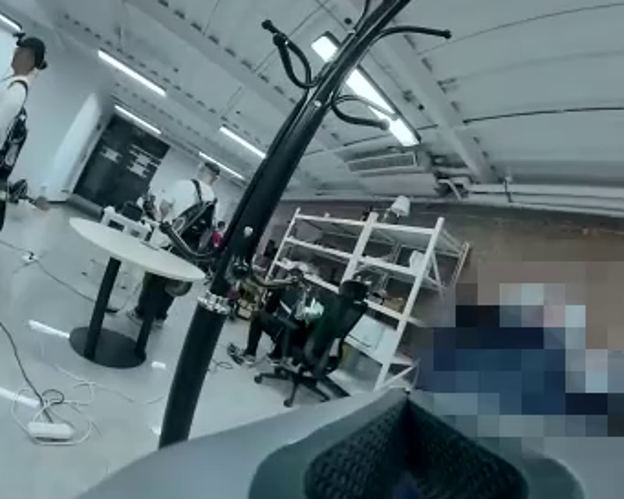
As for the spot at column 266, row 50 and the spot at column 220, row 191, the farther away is the spot at column 220, row 191.
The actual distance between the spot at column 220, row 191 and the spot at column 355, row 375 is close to 5.0 meters.
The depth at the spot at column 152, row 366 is 1.9 meters.
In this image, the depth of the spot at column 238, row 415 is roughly 1.7 meters.
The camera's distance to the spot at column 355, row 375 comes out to 2.9 meters.
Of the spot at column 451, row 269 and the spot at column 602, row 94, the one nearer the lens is the spot at column 602, row 94.
